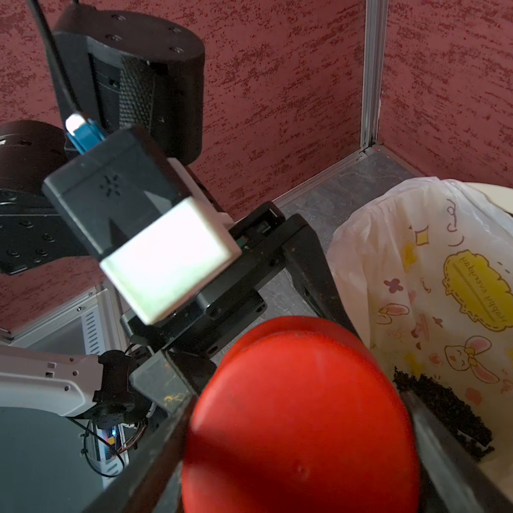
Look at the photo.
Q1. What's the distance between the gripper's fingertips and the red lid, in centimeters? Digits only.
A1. 2.1

